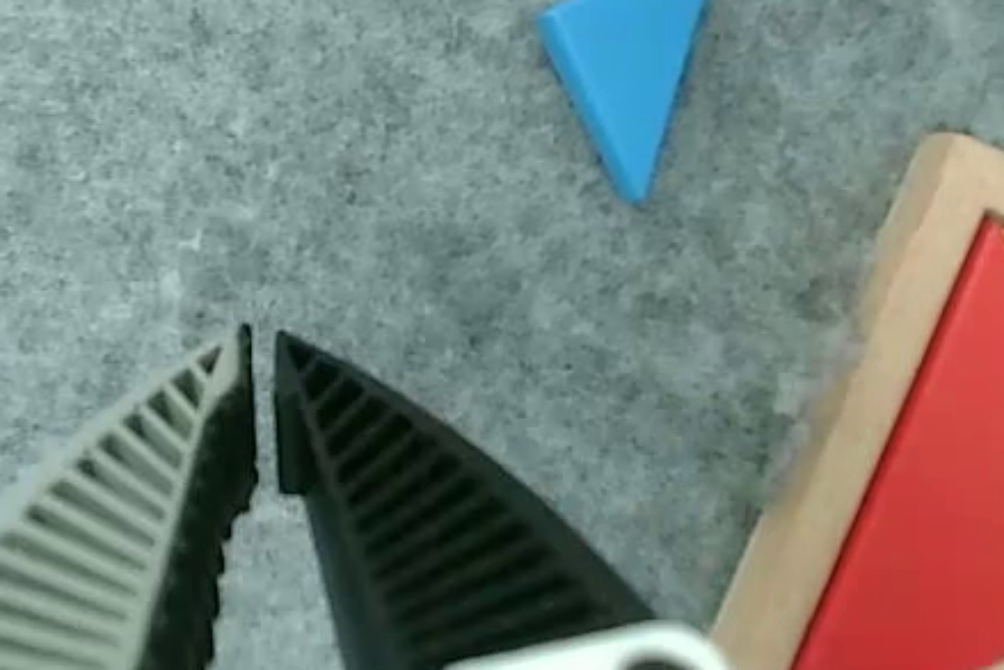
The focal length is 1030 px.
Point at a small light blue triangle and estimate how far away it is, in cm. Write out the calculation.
Position in the image: (634, 56)
Edge pixels: (537, 19), (684, 63)
Span in pixels = sqrt((684 - 537)^2 + (63 - 19)^2) = 153 px
True span ≈ 2.5 cm
Distance = focal length * true span / span in pixels = 1030 * 2.5 / 153 = 16.8 cm
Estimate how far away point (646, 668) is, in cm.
7.6
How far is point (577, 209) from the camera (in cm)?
17.2
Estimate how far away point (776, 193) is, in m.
0.175
